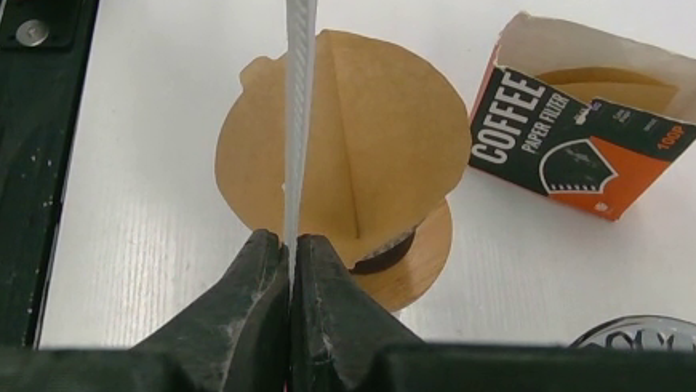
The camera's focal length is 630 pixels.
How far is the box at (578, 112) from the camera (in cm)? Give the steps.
Actual span ≈ 13.4 cm
Edge pixels: (483, 79), (683, 150)
Apparent span = √((683 - 483)² + (150 - 79)²) = 212 px
Depth = focal length × actual span / apparent span = 630 × 13.4 / 212 = 39.8 cm
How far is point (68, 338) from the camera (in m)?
0.450
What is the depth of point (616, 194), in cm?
46.0
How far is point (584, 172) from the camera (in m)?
0.455
